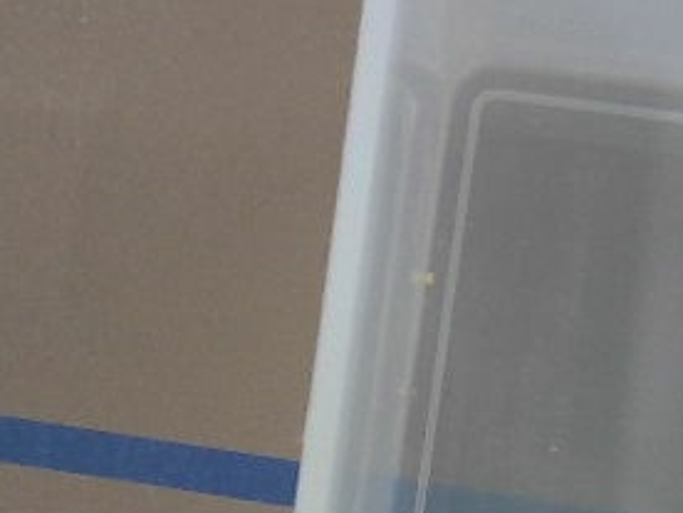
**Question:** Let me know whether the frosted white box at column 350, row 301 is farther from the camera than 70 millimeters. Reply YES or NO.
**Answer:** YES

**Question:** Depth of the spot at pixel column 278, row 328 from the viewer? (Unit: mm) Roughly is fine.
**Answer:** 256 millimeters

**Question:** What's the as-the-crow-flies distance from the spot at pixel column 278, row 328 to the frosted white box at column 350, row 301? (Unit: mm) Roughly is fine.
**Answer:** 106 millimeters

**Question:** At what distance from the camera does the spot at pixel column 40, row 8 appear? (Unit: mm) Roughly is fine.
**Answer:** 267 millimeters

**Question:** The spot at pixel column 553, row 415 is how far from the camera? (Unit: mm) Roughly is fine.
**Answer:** 249 millimeters

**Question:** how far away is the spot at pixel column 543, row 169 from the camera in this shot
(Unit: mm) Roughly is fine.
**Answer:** 253 millimeters

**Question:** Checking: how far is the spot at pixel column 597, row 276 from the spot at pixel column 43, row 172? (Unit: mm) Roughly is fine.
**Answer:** 126 millimeters

